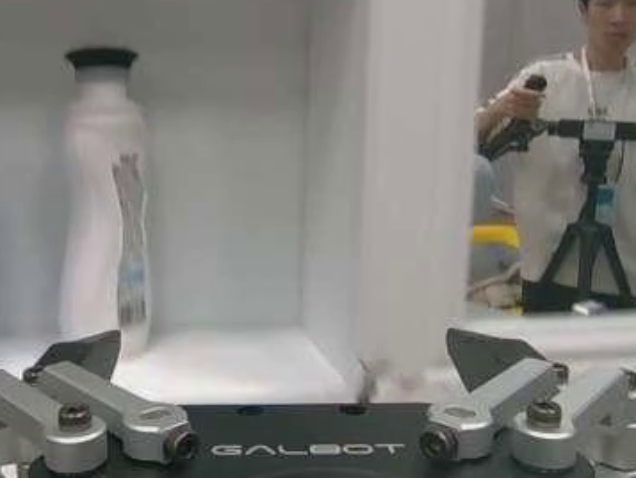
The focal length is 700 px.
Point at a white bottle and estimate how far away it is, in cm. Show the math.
Pixel: (106, 288)
Endpoints: (71, 200), (144, 203)
Size in pixels = sqrt((144 - 71)^2 + (203 - 200)^2) = 73 px
Actual size ≈ 3.4 cm
Depth = focal length * actual size / size in pixels = 700 * 3.4 / 73 = 32.6 cm
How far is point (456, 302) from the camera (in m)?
0.292
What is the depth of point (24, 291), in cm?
36.8
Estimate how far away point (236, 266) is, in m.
0.388
